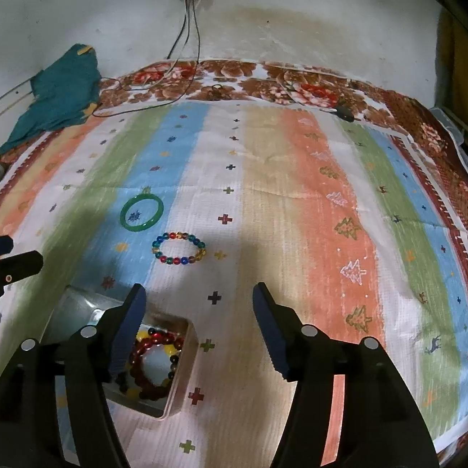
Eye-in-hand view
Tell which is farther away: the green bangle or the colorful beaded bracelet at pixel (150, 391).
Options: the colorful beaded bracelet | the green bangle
the green bangle
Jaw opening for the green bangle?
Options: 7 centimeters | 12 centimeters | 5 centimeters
7 centimeters
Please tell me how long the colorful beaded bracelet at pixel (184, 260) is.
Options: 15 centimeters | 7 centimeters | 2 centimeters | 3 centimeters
7 centimeters
